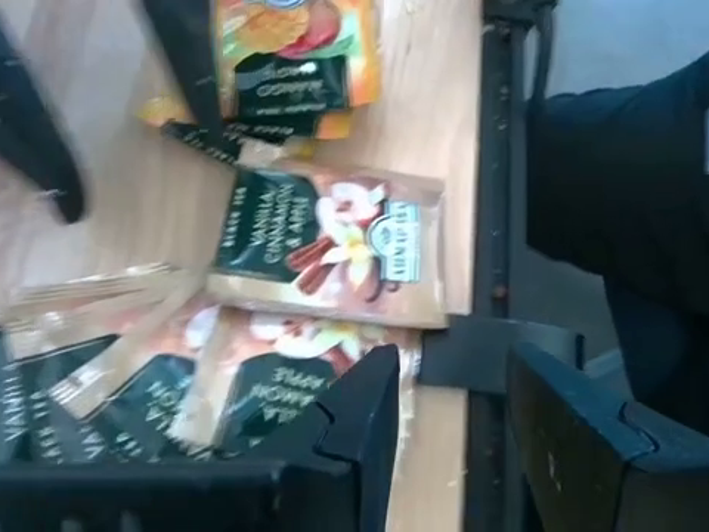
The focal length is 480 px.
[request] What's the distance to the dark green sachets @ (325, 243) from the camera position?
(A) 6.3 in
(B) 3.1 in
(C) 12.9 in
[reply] A
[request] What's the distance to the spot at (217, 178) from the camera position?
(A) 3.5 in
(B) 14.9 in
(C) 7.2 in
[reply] C
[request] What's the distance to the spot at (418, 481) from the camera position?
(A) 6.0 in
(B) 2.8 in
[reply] A
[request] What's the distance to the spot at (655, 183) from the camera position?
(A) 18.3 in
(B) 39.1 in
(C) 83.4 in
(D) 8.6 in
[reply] A
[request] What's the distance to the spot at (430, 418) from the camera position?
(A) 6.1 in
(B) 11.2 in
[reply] A
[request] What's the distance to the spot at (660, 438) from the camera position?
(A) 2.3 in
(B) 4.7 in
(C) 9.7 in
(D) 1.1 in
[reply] A
